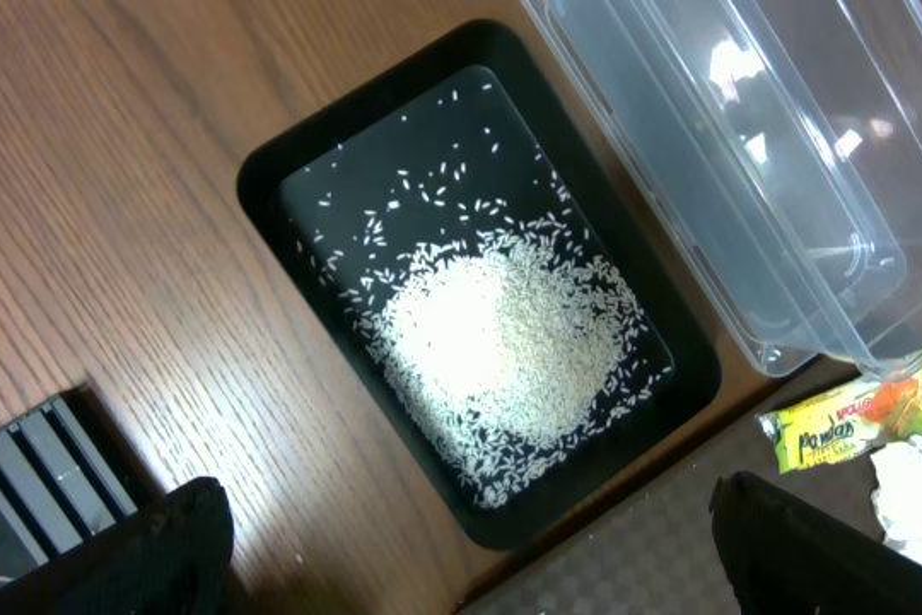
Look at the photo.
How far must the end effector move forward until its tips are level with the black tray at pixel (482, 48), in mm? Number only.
313
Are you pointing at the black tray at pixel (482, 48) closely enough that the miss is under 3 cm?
No.
